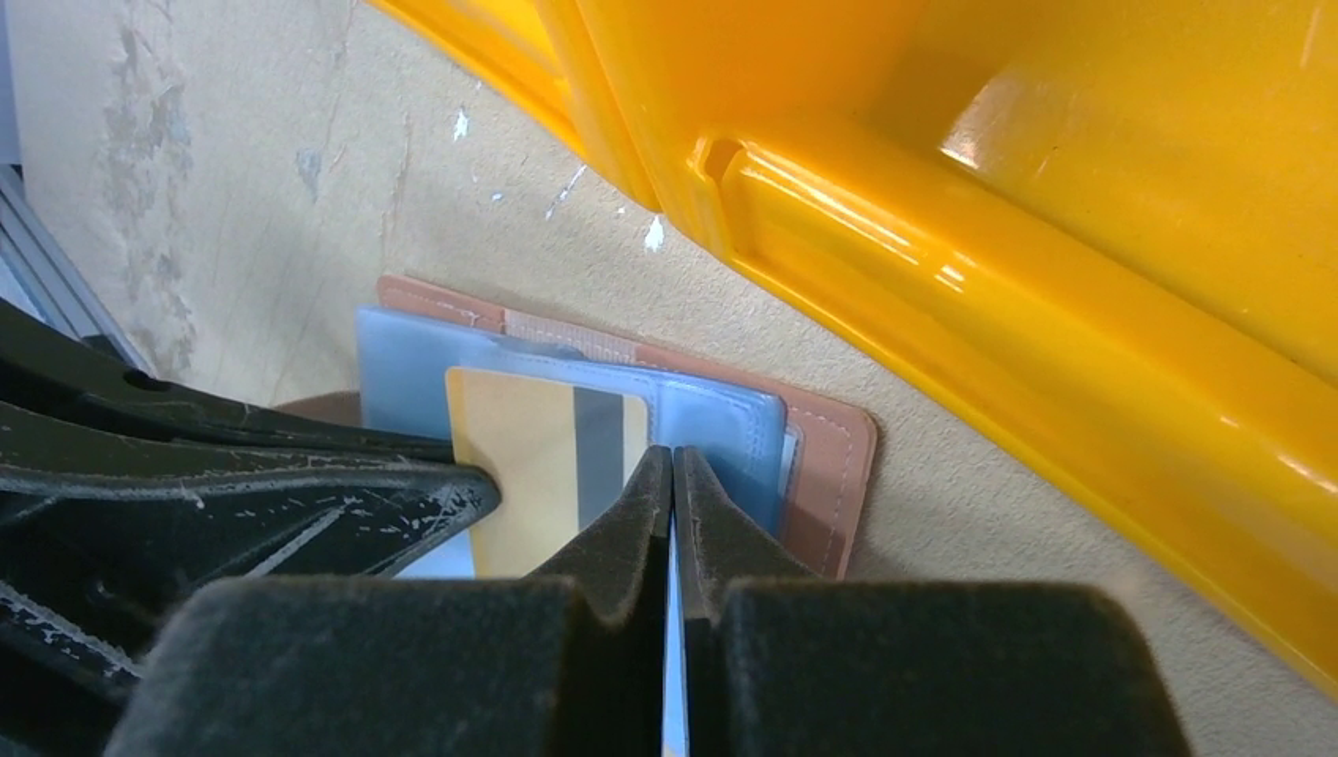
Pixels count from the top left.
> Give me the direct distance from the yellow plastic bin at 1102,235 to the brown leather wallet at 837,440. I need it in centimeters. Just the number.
5.7
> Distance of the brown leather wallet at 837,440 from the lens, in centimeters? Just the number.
13.6
